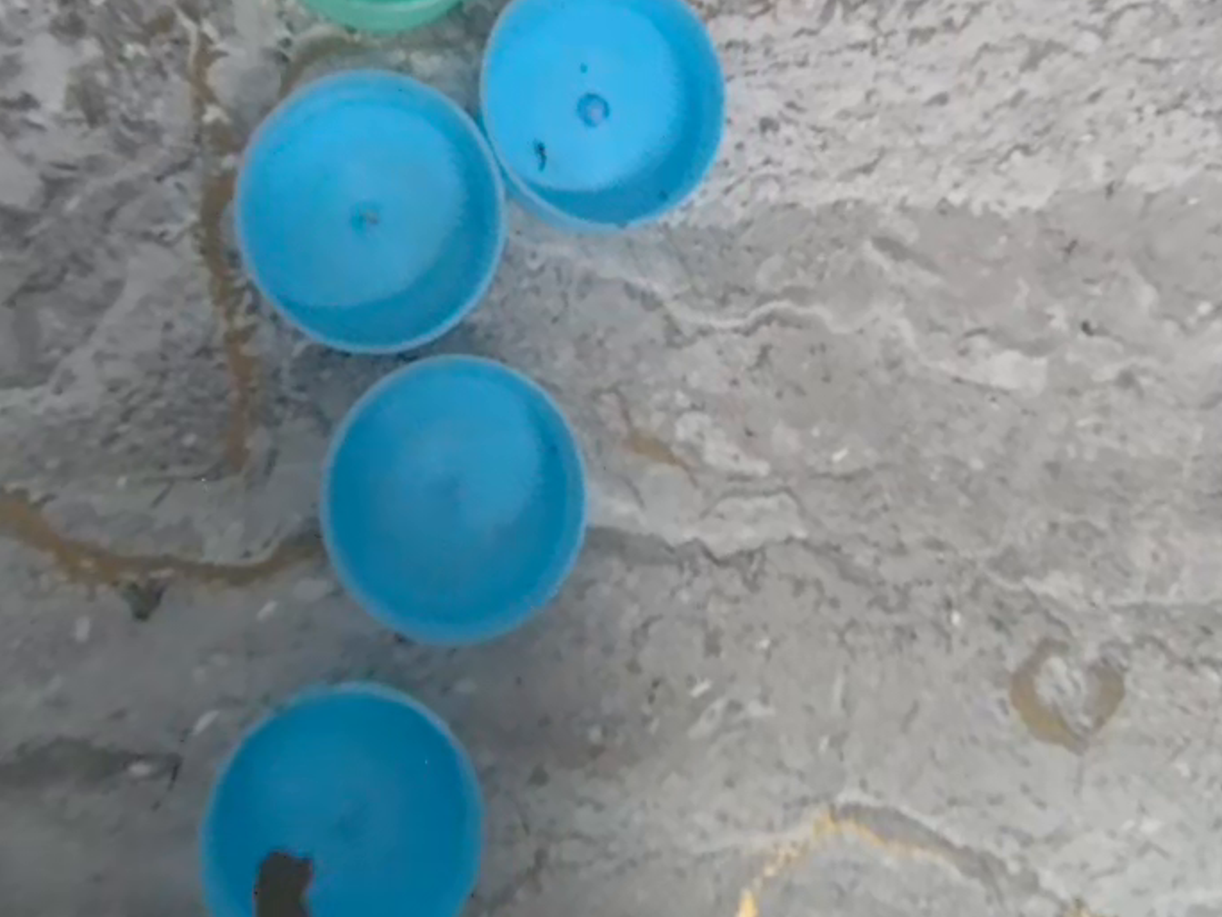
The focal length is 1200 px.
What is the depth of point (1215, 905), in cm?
14.2
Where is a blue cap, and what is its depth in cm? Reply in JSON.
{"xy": [343, 785], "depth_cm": 11.6}
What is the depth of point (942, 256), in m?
0.14
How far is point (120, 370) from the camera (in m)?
0.12
